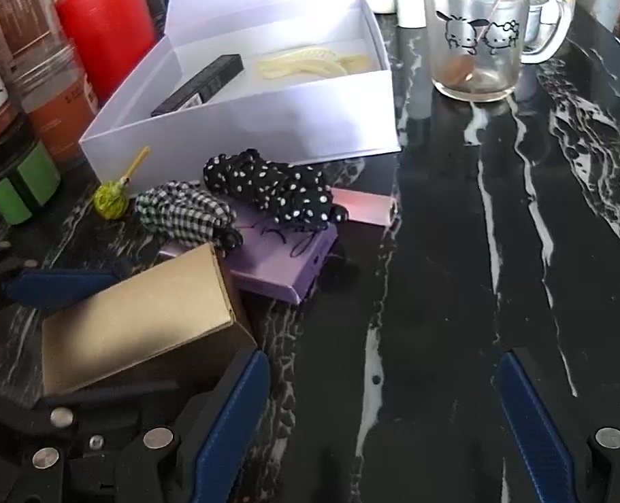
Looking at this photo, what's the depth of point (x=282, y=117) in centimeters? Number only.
25.3
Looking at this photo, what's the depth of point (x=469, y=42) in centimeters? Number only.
25.0
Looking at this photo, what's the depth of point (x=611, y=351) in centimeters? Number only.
14.6
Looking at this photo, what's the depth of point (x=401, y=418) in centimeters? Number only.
15.5
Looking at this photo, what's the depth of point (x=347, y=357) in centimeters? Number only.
17.9
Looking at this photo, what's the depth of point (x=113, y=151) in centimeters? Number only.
26.9
